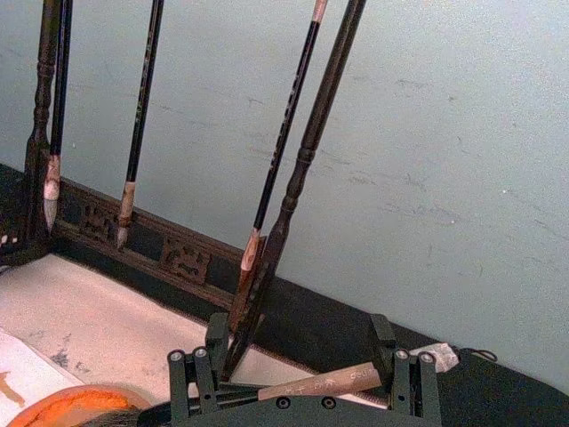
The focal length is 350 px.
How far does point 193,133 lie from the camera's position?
1.570 feet

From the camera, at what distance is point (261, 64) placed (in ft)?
1.404

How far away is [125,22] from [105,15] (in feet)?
0.109

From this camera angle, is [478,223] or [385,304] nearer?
[478,223]

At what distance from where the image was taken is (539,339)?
1.386 ft

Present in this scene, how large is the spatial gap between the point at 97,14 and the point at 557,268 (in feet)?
2.169

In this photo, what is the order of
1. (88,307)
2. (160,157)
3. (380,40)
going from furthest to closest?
(160,157), (380,40), (88,307)

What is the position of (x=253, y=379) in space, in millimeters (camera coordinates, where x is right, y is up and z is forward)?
(-26, -148, 312)

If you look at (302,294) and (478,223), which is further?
(302,294)

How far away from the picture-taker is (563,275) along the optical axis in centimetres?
39.6

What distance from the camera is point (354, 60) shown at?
0.398 meters

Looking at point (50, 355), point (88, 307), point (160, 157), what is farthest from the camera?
point (160, 157)

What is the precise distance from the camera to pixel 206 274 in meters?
0.317

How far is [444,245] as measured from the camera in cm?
42.4

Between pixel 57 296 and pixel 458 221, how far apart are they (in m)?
0.439

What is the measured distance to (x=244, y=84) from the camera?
0.441 m

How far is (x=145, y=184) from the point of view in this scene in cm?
52.2

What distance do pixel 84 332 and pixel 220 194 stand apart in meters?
0.243

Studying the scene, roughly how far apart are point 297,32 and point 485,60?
0.206 metres

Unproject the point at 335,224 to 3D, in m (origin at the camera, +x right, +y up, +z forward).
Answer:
(0.069, -0.014, 0.456)

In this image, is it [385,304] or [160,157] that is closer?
[385,304]

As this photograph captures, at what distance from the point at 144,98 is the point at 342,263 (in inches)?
12.24

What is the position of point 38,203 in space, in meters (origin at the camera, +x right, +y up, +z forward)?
(-0.239, 0.010, 0.339)
